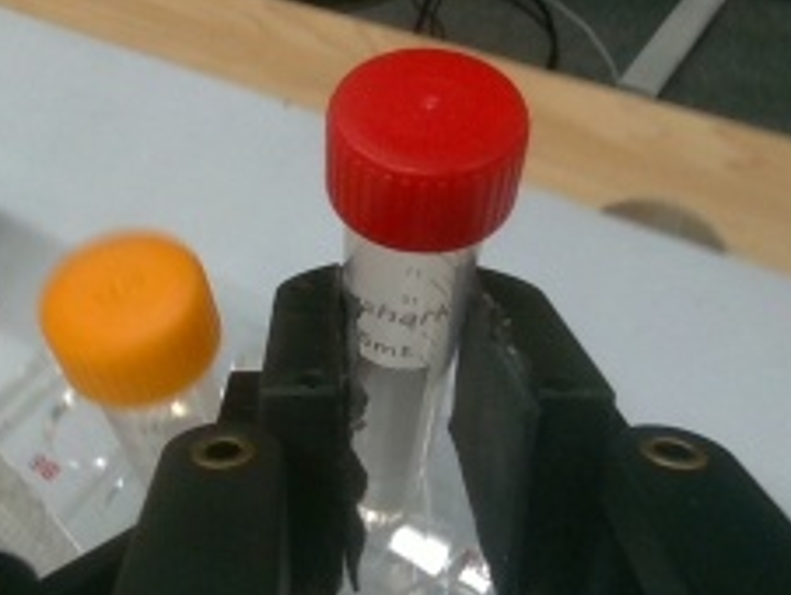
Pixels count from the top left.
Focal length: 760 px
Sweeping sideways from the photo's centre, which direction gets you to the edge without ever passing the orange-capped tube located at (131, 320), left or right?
right

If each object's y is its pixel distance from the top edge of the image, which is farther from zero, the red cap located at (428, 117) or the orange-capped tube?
the orange-capped tube

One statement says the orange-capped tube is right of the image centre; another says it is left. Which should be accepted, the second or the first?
the second

